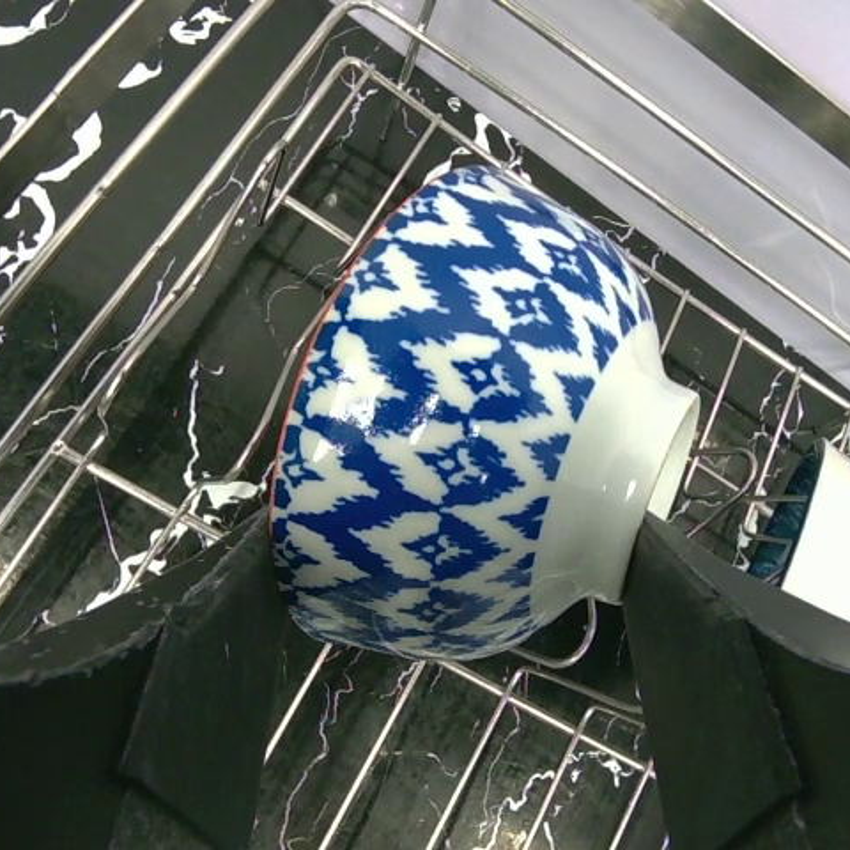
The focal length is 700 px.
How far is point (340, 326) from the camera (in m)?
0.113
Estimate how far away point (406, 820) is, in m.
0.241
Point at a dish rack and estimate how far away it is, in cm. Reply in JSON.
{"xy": [199, 192], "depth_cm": 20.9}
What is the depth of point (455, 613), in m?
0.126
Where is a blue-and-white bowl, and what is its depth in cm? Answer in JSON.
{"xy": [477, 408], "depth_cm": 11.1}
